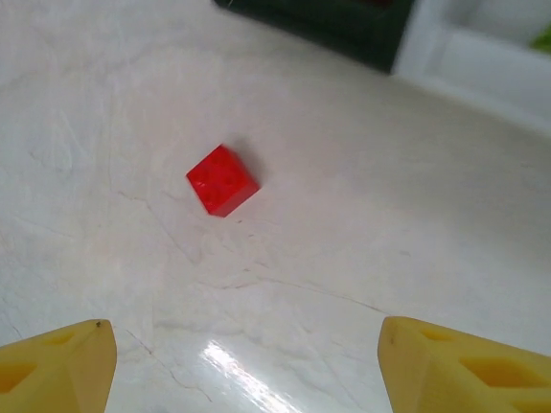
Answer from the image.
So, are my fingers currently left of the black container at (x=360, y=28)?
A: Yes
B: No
A: Yes
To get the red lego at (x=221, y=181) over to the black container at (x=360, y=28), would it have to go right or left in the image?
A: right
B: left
A: right
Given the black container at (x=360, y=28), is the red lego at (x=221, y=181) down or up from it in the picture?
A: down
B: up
A: down
